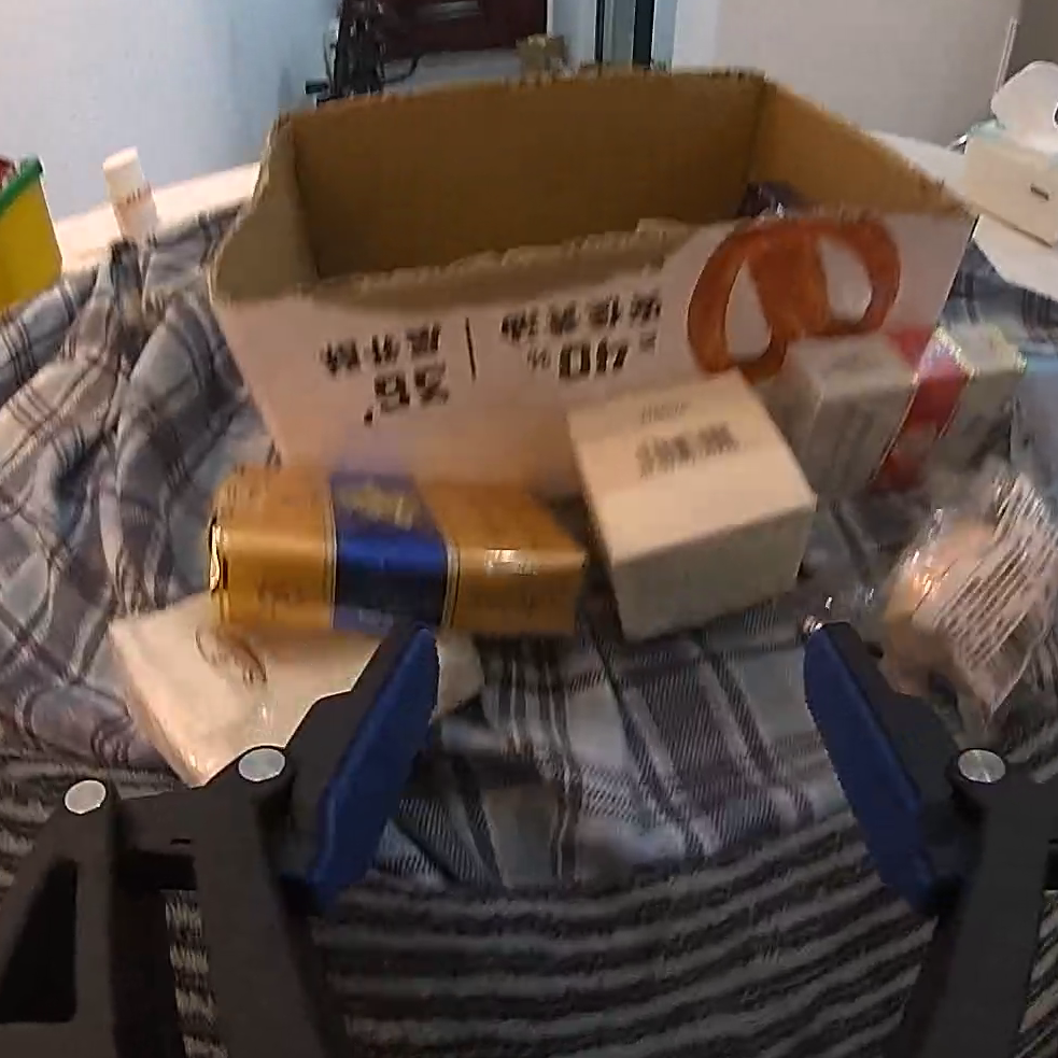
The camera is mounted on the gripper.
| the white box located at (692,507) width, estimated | 2.1 inches |
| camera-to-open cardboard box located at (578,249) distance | 5.8 inches |
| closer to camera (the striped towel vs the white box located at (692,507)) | the striped towel |
